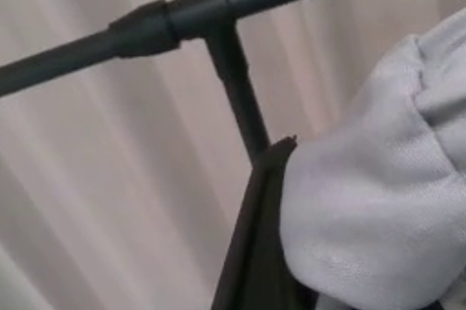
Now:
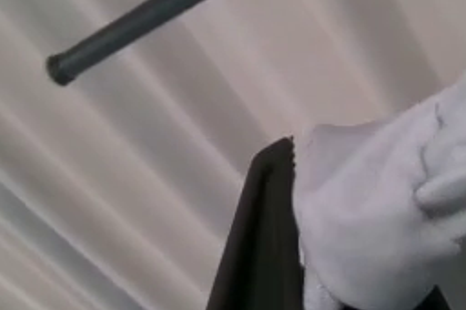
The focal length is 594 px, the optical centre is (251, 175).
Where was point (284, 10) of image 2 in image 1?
[67, 88]
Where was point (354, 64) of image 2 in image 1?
[131, 146]
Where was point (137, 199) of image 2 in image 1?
out of view
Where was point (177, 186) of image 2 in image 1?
out of view
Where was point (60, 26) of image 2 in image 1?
out of view
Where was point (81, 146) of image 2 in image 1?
out of view
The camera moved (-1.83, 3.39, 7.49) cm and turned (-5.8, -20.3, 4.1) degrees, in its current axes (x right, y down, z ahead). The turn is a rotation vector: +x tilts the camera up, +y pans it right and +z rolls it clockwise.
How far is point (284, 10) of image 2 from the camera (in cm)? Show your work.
Match in image 1: (67, 88)
Lens distortion: small
Without the rotation = (67, 88) rotated by (5.8, 20.3, -4.1) degrees = (274, 36)
Shift in y = 36 - 10 = 26 px
Pixels from centre = 36 - 175 = -139 px
Depth = (focal length × move down - pixels from centre × move ahead) / shift = (594 × 3.39 - (-139) × 7.49) / 26 = (2013.66 - (-1041.11)) / 26 = 3054.77 / 26 = 117.5 cm
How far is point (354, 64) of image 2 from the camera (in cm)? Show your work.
Match in image 1: (131, 146)
Lens distortion: small
Without the rotation = (131, 146) rotated by (5.8, 20.3, -4.1) degrees = (340, 86)
Shift in y = 86 - 64 = 22 px
Pixels from centre = 86 - 175 = -89 px
Depth = (focal length × move down - pixels from centre × move ahead) / shift = (594 × 3.39 - (-89) × 7.49) / 22 = (2013.66 - (-666.61)) / 22 = 2680.27 / 22 = 121.8 cm
